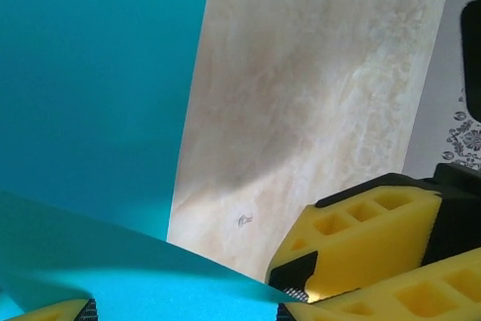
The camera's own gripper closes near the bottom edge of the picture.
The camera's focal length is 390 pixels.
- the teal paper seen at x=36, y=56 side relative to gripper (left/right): left
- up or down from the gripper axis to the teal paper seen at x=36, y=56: up
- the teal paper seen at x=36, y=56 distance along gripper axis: 23mm
